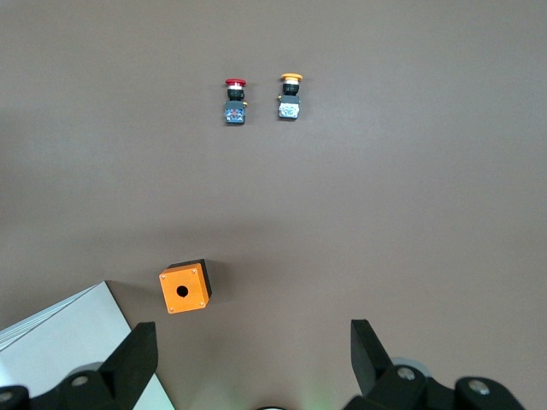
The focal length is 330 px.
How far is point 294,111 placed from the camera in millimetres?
597

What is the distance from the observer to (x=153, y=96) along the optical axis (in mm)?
622

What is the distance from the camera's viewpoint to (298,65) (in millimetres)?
612

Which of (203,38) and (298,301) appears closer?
(203,38)

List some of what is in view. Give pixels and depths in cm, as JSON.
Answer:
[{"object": "orange box", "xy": [184, 287], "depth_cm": 61.4}]

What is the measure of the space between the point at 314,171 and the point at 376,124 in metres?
0.147

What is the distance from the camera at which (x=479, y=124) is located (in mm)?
624

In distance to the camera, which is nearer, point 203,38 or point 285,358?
point 203,38

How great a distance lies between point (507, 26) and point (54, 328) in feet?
3.033

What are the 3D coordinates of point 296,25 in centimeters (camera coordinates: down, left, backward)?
(-33.3, -3.8, -60.3)

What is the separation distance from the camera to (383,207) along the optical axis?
646mm

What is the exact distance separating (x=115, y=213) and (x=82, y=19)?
0.366 metres

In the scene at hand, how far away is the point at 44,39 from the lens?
0.609 metres

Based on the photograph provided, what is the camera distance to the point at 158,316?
67.7 cm

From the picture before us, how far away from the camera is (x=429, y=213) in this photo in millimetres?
646

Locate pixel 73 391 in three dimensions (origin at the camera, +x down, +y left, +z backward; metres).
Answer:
(0.056, 0.061, -0.099)

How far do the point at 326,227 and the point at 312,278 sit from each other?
106 millimetres
